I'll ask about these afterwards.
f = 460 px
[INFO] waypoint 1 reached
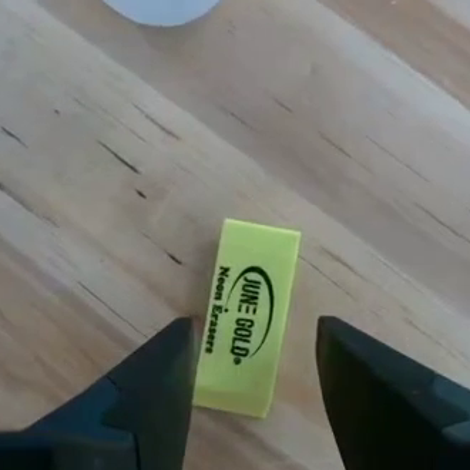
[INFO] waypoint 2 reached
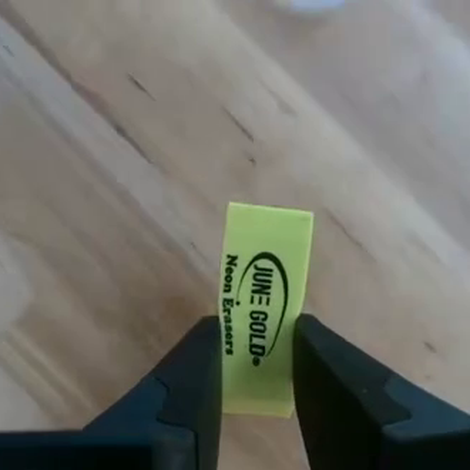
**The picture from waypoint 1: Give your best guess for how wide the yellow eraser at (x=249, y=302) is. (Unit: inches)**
0.8 in.

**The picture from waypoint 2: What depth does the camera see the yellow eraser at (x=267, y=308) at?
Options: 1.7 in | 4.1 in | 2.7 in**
4.1 in

